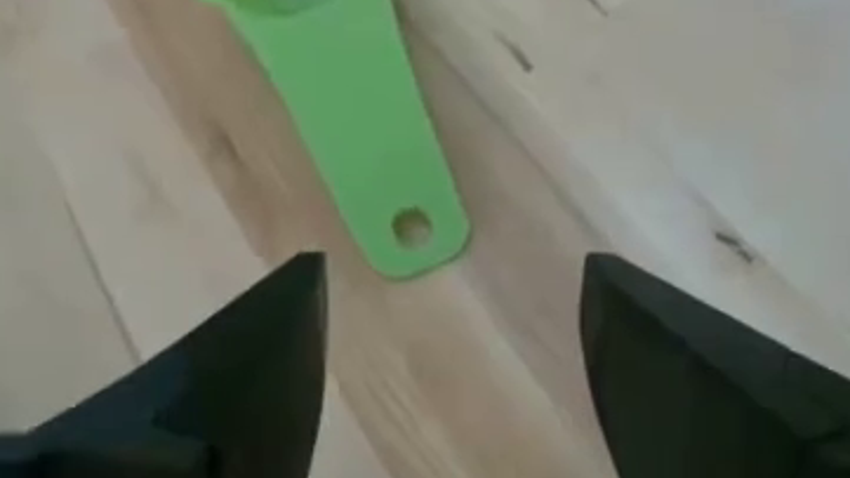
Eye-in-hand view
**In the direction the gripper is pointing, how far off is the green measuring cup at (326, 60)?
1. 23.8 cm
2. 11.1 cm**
2

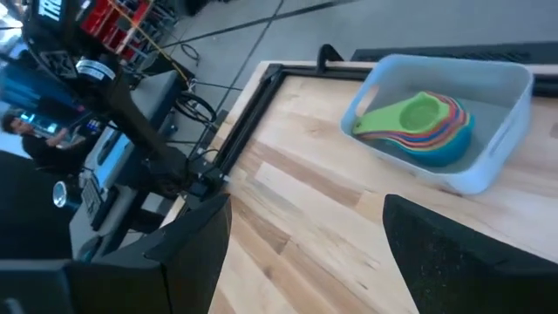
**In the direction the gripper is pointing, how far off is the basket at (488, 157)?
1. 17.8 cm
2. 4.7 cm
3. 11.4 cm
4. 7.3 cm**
1

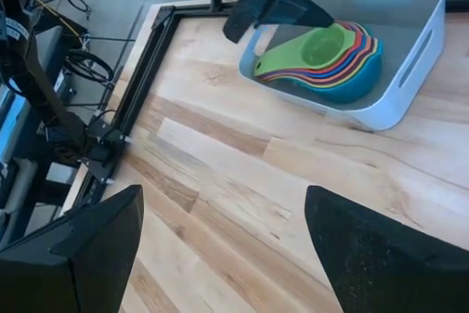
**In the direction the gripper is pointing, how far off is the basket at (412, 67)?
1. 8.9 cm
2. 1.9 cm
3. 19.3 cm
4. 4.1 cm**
3

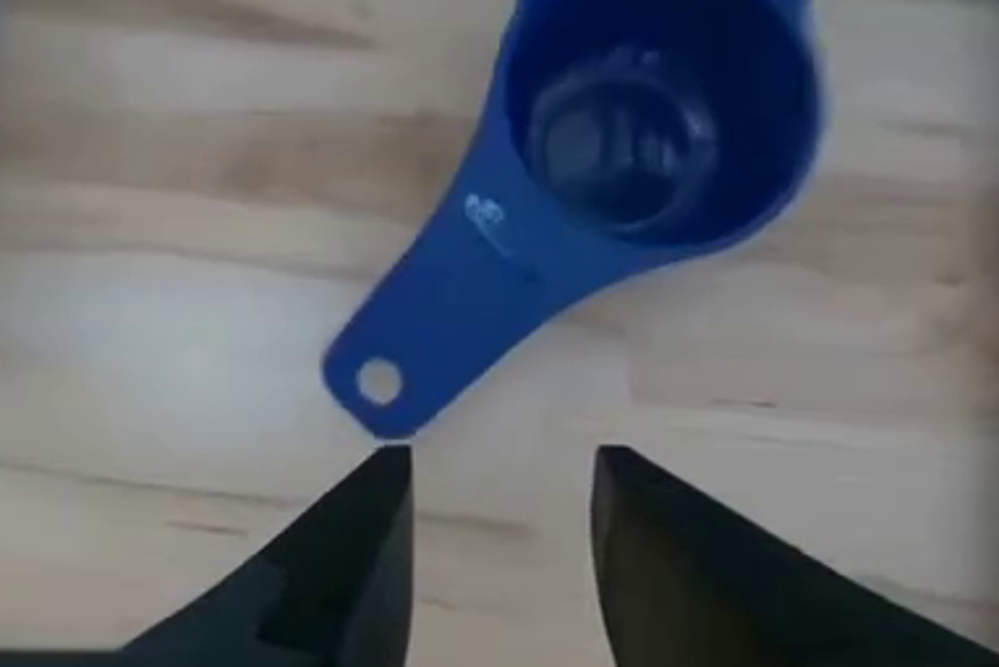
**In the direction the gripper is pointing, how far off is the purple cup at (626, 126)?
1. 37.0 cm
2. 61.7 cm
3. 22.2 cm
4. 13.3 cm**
4

